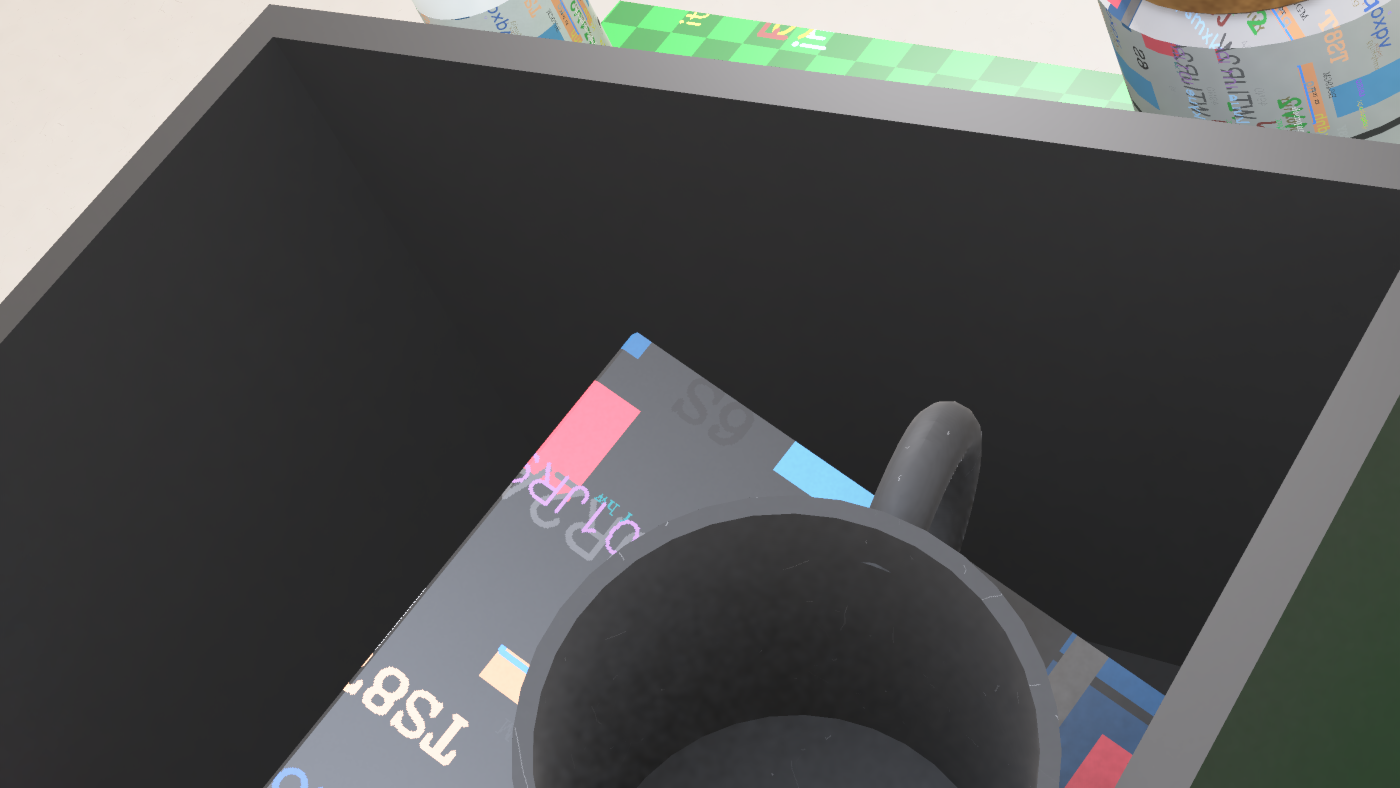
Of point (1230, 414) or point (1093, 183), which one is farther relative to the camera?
point (1230, 414)

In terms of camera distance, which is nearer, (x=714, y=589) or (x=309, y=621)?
(x=714, y=589)

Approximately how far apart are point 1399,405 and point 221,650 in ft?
1.026

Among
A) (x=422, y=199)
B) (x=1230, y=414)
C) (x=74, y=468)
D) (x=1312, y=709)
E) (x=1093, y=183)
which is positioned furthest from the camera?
(x=422, y=199)

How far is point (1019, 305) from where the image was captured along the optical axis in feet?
1.617

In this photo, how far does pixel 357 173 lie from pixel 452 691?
19.0 cm

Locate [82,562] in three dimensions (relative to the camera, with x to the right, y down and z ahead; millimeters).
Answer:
(-137, 38, 557)

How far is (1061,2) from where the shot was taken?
6.444 feet

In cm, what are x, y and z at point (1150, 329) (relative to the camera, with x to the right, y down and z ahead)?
(8.6, -1.2, 47.5)

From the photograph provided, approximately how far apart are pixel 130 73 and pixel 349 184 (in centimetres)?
190.3

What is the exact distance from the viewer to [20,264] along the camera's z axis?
226.7 cm

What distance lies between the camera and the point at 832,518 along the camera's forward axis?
36.9 centimetres

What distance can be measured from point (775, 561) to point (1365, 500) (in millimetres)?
89

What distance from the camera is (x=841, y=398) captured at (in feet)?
1.834

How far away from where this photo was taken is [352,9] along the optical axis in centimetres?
235.3

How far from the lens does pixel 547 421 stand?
0.651 meters

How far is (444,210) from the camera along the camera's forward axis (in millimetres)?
592

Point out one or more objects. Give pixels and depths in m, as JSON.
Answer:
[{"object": "mug", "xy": [798, 648], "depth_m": 0.414}]
